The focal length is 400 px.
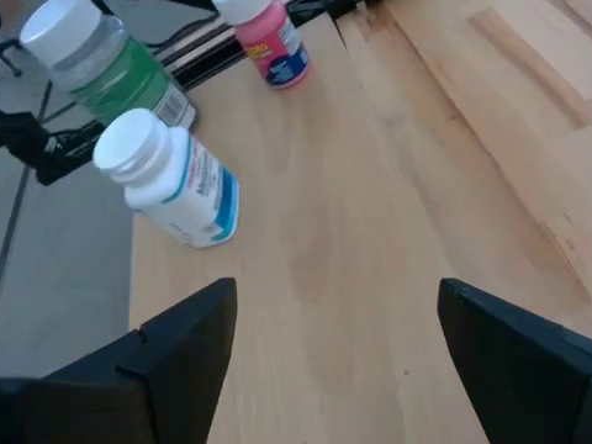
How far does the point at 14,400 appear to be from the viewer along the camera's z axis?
35mm

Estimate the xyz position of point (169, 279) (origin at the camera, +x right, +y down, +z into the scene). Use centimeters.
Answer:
(-8.2, 3.7, 25.9)

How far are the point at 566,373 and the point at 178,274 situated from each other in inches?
9.07

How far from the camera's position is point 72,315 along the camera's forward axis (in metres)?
1.645

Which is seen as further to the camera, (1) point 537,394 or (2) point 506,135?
(2) point 506,135

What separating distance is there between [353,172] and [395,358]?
10.9cm

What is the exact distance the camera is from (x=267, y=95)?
0.306 meters

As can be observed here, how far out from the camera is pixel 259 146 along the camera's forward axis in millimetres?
282

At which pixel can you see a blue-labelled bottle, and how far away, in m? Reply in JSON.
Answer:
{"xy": [169, 175], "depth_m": 0.209}

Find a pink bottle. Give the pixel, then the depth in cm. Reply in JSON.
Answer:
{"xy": [267, 45], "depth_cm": 27.1}

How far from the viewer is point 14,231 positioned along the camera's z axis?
85.73 inches

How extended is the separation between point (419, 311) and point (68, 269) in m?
1.962

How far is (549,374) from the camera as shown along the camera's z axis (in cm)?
6.4

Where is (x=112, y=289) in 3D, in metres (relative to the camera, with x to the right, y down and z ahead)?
(-0.738, 0.271, 1.615)

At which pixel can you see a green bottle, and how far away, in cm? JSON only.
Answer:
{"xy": [99, 64], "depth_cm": 23.8}

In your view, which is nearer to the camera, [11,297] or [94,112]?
[94,112]

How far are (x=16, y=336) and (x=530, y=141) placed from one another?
2061 millimetres

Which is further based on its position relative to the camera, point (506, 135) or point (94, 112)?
point (506, 135)

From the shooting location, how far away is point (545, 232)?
312mm

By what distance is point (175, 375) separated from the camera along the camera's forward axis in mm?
67
